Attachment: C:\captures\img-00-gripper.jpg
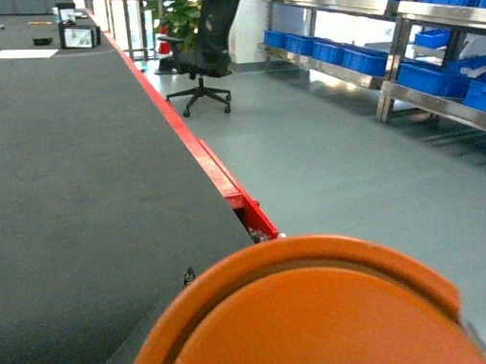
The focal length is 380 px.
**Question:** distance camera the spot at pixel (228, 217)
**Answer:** Approximately 20.8 inches.

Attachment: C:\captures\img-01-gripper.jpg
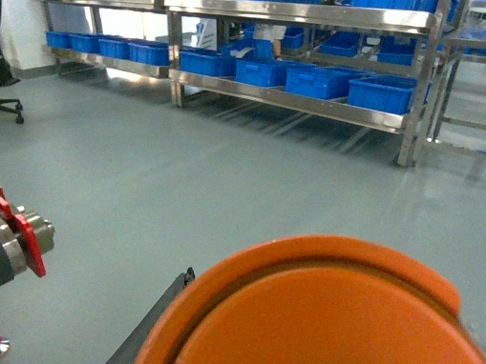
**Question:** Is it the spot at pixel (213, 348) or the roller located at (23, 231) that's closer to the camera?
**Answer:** Closer: the spot at pixel (213, 348)

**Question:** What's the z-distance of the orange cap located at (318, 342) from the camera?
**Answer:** The depth is 3.0 inches.

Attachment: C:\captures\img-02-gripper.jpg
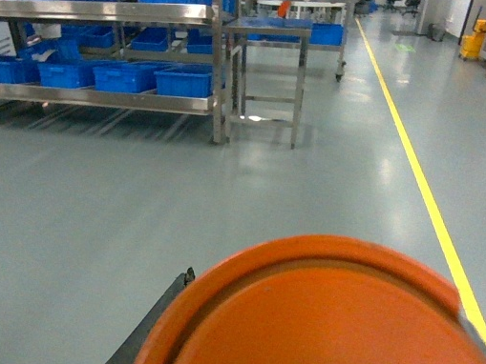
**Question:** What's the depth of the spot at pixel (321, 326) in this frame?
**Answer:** That's 3.5 inches.

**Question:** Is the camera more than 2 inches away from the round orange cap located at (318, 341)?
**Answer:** yes

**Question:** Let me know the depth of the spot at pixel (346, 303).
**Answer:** Roughly 3.6 inches from the viewpoint.

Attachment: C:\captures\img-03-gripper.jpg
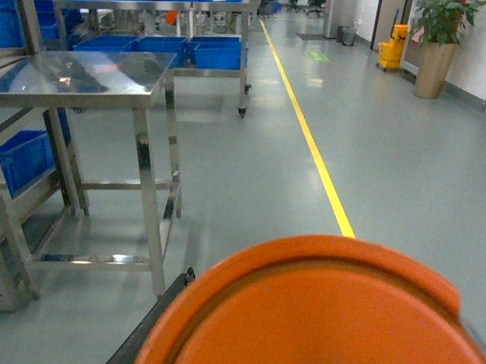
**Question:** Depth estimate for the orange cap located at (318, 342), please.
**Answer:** Close to 3.5 inches.

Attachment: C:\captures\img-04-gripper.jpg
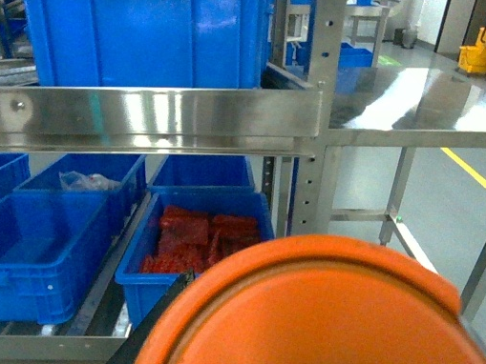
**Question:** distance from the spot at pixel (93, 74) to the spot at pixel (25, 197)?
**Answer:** Close to 31.8 inches.

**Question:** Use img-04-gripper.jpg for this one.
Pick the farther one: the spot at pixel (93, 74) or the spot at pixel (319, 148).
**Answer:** The farther one is the spot at pixel (319, 148).

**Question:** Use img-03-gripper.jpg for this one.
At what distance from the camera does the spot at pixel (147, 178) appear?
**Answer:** Approximately 45.5 inches.

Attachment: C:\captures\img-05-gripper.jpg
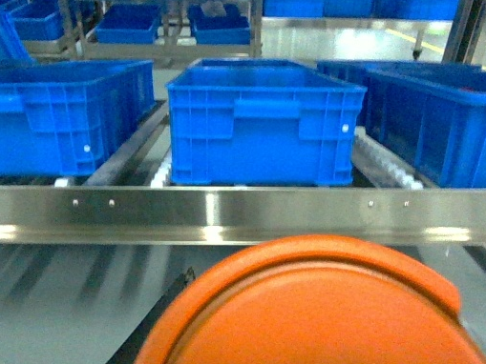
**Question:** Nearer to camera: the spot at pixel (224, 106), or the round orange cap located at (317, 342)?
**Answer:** The round orange cap located at (317, 342) is in front.

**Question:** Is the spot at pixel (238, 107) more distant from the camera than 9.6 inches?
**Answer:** yes

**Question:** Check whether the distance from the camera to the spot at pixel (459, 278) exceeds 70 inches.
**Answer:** no

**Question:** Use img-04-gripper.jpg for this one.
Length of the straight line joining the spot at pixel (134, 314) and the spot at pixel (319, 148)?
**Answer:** Roughly 20.8 inches.

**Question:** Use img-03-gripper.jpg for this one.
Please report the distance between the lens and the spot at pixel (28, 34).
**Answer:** It's 58.0 inches away.

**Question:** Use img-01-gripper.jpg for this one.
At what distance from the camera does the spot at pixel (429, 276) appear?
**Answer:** Estimated at 3.0 inches.

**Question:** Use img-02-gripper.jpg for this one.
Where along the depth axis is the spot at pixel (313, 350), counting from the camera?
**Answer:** 3.5 inches from the camera.

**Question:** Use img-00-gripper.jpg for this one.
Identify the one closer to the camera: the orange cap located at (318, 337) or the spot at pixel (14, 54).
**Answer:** That would be the orange cap located at (318, 337).

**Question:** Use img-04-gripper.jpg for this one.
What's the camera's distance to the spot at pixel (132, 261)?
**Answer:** 33.7 inches or so.

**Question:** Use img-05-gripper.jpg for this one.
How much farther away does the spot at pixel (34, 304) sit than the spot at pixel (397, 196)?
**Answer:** Estimated 9.4 inches.

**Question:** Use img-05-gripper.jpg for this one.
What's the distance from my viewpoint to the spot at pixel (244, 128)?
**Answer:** Roughly 24.5 inches from the viewpoint.

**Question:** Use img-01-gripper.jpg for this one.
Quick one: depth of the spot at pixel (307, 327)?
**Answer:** The spot at pixel (307, 327) sits about 3.0 inches away.

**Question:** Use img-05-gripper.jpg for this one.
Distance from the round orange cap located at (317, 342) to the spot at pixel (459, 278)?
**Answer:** Estimated: 43.0 inches.

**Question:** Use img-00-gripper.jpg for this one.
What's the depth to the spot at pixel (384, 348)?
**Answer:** Estimated at 2.8 inches.

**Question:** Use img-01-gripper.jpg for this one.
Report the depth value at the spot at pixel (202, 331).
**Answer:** The spot at pixel (202, 331) sits about 3.0 inches away.

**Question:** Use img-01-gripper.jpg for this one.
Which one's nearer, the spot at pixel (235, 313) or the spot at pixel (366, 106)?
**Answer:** The spot at pixel (235, 313) is nearer the lens.

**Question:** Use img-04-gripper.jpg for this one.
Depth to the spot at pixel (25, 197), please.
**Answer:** It's about 46.3 inches away.

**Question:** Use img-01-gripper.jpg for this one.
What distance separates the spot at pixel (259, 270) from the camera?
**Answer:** Roughly 3.2 inches.

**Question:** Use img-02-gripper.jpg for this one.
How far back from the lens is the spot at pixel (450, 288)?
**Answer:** About 3.4 inches.

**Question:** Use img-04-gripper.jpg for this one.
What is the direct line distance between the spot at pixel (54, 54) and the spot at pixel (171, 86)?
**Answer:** About 6.6 inches apart.

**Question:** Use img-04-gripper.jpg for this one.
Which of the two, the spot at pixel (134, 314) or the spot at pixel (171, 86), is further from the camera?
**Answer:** The spot at pixel (134, 314) is further away.

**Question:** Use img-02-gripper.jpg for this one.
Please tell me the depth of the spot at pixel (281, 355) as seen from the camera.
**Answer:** The spot at pixel (281, 355) sits about 3.4 inches away.

